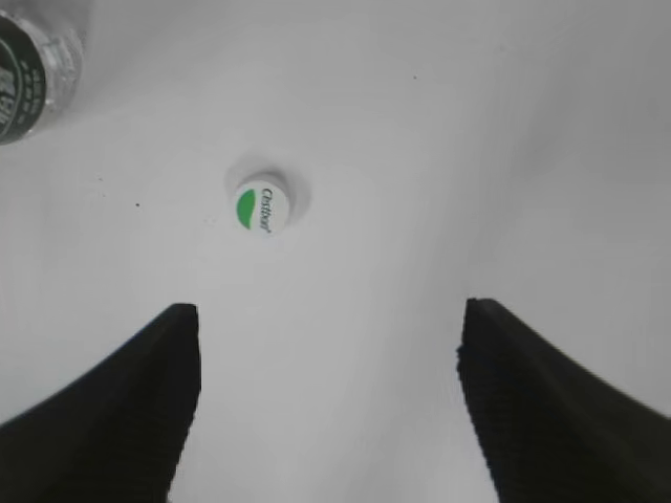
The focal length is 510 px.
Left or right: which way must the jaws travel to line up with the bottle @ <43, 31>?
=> left
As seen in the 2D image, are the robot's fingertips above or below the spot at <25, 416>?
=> above
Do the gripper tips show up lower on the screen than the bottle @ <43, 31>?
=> yes
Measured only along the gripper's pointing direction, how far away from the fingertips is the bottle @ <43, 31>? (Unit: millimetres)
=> 155
